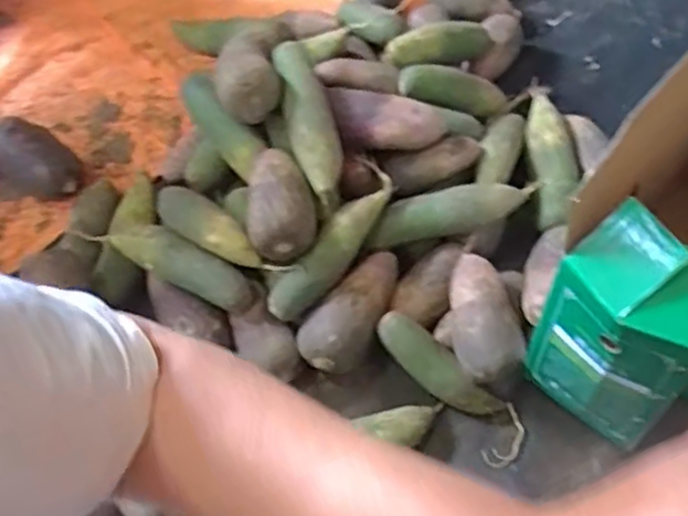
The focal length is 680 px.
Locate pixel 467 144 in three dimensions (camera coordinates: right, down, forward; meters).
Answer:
(0.159, -0.145, 0.879)

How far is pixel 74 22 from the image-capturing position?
1112 millimetres

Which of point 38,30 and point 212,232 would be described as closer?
point 212,232

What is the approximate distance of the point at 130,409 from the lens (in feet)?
0.923

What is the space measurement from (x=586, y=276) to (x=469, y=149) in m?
0.386

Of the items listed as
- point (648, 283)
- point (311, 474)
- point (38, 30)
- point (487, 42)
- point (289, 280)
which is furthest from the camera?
point (38, 30)

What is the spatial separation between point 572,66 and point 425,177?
35.8cm

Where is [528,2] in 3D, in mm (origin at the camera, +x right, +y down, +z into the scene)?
(300, -413, 1124)

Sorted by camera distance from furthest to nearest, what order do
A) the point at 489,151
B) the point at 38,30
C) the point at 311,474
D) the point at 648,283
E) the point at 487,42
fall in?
the point at 38,30 > the point at 487,42 > the point at 489,151 > the point at 648,283 > the point at 311,474

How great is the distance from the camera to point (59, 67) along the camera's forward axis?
3.610ft

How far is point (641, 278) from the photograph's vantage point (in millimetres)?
499

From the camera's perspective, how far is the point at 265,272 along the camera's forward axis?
2.605 ft

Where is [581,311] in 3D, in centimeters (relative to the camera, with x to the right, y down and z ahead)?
(19.9, 4.4, 56.3)

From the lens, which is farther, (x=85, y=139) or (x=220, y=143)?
(x=85, y=139)

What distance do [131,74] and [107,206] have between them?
0.884ft

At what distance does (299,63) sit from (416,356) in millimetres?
372

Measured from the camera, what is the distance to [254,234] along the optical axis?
76.1cm

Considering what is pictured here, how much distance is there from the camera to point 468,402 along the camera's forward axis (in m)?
0.783

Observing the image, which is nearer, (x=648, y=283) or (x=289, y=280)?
(x=648, y=283)

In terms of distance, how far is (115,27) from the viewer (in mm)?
1130

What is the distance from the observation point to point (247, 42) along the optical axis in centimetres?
83.7

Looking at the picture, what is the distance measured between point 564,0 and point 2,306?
3.561 ft

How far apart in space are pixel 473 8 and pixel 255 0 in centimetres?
36.5
